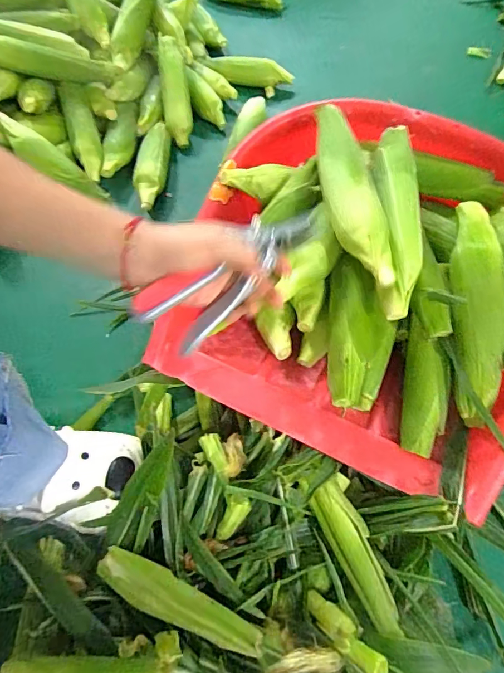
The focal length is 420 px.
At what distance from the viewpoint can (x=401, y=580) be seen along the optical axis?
0.42 m

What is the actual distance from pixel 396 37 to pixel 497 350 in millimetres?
961

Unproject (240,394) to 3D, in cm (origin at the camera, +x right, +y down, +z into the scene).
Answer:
(-1.1, 6.6, 49.4)

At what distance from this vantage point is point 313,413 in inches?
19.33

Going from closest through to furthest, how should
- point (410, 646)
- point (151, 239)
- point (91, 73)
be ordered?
point (151, 239) < point (410, 646) < point (91, 73)

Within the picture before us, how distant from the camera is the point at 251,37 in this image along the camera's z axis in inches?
46.94

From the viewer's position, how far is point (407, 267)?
0.43m

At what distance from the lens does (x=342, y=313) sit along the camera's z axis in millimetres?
463

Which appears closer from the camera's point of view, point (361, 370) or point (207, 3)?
point (361, 370)

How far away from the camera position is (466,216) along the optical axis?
0.46m

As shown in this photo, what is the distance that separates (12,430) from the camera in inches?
13.82

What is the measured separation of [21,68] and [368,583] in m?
1.02

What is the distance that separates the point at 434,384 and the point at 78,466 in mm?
422

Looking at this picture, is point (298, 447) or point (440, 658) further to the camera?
point (298, 447)

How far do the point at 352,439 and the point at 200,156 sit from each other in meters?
0.68

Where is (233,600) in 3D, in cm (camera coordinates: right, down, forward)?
(-1.7, 26.9, 44.3)

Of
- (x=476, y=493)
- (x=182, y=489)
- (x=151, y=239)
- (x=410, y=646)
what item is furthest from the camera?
(x=182, y=489)

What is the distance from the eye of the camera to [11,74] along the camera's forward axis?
814mm

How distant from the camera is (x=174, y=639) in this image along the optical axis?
0.41m

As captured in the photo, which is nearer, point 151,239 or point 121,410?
point 151,239

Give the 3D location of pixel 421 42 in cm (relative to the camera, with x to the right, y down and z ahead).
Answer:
(43.4, -75.3, 101.4)

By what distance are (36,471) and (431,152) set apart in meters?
0.58

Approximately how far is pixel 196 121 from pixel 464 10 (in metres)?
0.86
